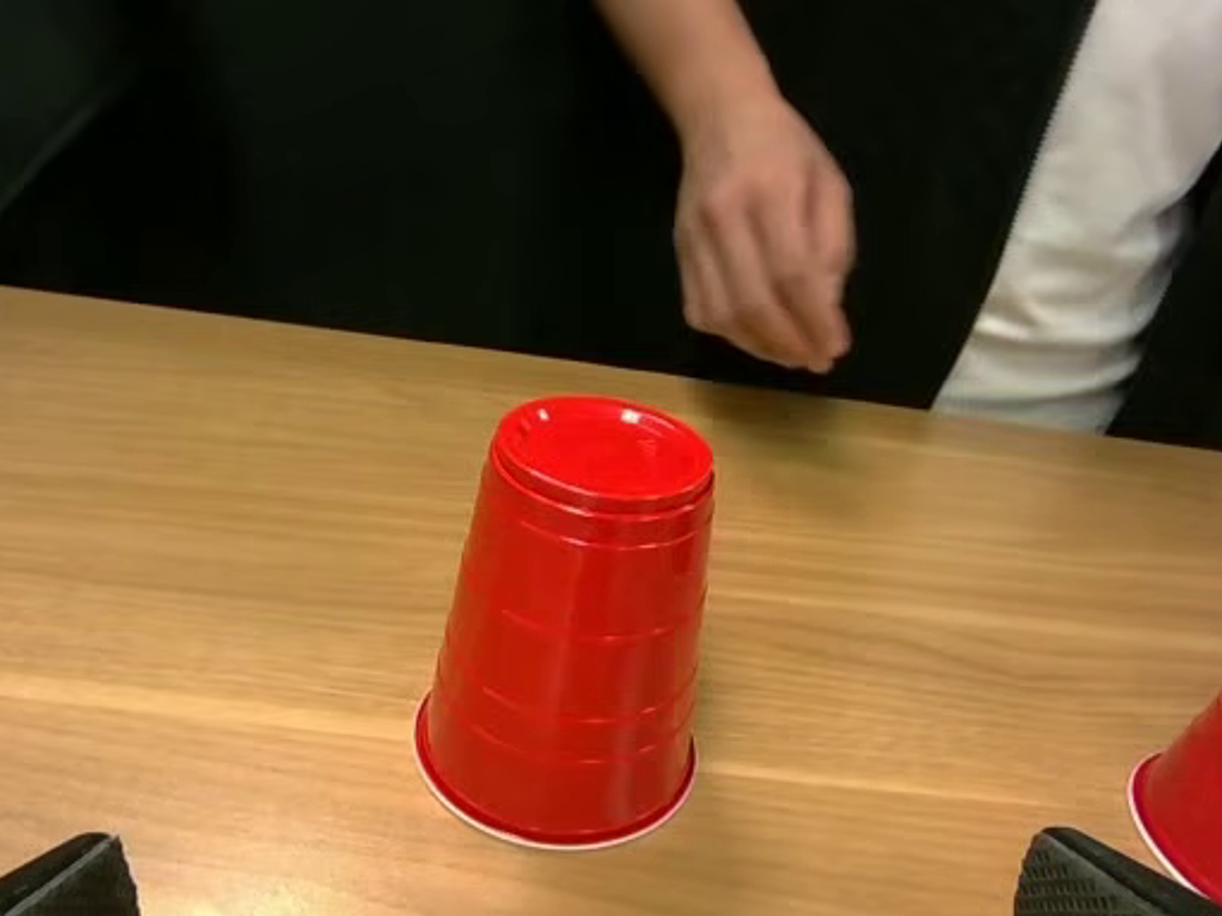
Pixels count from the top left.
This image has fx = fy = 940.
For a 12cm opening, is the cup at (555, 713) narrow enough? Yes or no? Yes
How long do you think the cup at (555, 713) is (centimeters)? About 13.2cm
